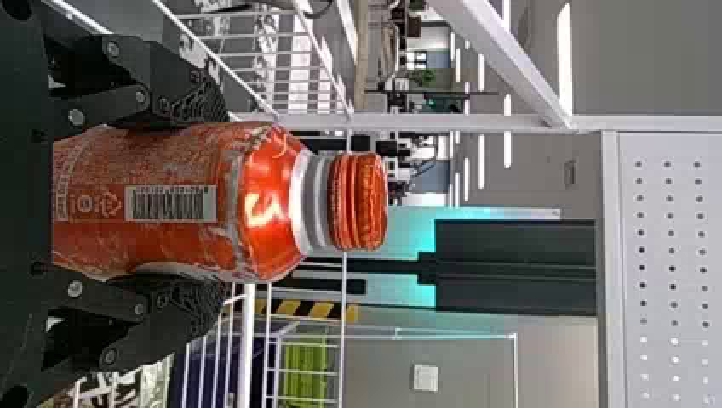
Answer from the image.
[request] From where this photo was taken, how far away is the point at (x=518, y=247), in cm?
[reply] approximately 123.0 centimeters
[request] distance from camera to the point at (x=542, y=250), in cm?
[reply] approximately 121.6 centimeters
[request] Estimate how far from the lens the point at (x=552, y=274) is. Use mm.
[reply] approximately 1214 millimeters
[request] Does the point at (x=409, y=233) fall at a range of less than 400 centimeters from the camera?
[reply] yes
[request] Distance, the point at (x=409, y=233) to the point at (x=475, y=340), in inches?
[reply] approximately 25.5 inches
